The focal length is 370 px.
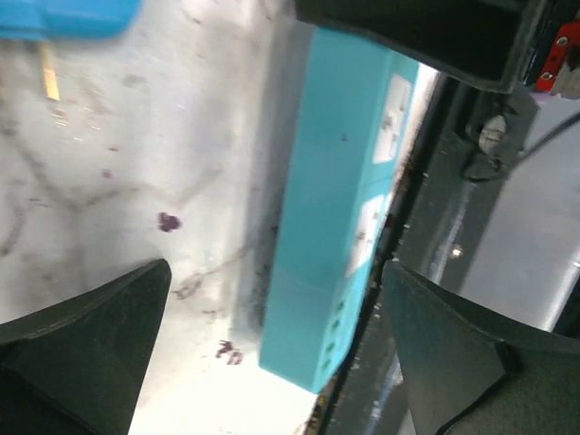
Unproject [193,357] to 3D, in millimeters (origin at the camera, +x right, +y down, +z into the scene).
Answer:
(-47, 68, 179)

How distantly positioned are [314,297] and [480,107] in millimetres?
188

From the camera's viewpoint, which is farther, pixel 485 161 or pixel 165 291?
pixel 485 161

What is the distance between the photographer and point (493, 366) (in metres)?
0.068

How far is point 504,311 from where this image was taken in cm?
46.3

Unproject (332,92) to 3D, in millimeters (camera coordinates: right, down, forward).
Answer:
(15, -45, 133)

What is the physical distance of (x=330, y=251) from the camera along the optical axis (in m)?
0.148

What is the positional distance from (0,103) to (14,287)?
0.192ft

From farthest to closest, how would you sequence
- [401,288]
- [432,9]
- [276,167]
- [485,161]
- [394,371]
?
[394,371], [485,161], [276,167], [401,288], [432,9]

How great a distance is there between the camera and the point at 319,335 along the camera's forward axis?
160 mm

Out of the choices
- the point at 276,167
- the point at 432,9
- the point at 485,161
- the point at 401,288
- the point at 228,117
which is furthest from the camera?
the point at 485,161

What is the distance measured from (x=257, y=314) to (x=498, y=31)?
15.8 cm

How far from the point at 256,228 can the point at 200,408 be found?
0.337 feet

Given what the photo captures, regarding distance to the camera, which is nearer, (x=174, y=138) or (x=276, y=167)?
(x=174, y=138)

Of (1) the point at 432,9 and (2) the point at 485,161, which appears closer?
(1) the point at 432,9

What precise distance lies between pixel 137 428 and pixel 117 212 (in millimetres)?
109

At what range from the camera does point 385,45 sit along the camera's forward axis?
11.9cm

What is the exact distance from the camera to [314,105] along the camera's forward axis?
136 mm

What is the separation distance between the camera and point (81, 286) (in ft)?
0.441

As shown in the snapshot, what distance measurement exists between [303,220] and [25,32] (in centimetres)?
10.2

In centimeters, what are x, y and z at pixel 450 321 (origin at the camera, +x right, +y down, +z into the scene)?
(3.8, 2.4, 8.6)

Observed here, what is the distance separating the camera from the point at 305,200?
0.146 meters

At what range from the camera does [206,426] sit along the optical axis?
20.2cm
